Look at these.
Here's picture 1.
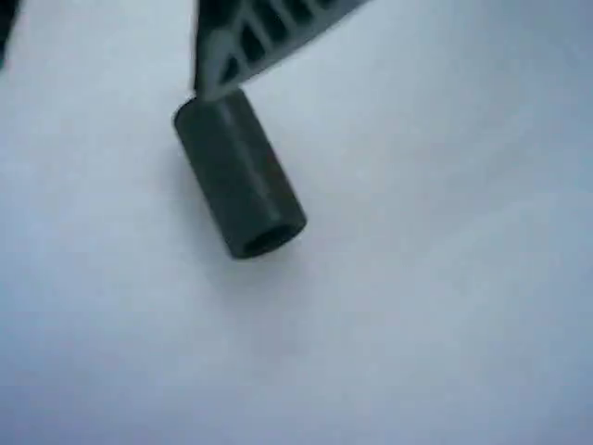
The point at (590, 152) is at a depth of 9.5 inches.
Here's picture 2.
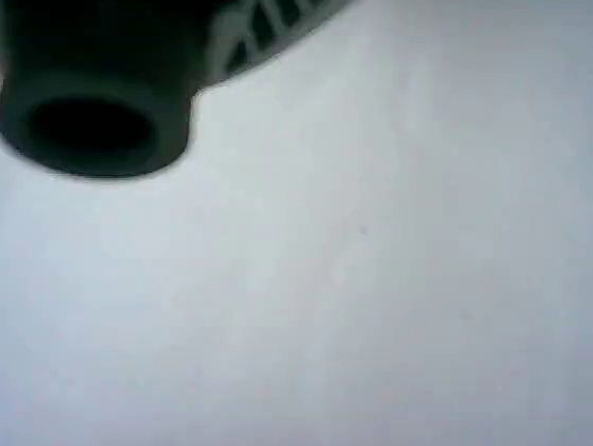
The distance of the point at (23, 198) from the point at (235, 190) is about 4.2 inches.
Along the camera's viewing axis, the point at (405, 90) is 9.4 inches out.
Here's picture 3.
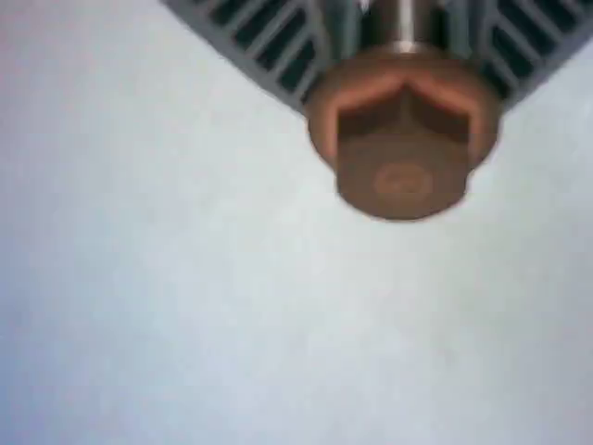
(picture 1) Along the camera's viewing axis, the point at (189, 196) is 9.0 inches out.
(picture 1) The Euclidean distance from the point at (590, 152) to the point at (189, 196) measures 9.0 inches.
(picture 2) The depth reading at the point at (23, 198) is 9.5 inches.
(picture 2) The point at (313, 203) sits 9.7 inches from the camera.
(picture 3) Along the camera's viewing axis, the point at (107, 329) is 7.3 inches out.
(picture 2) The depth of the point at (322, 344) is 10.1 inches.
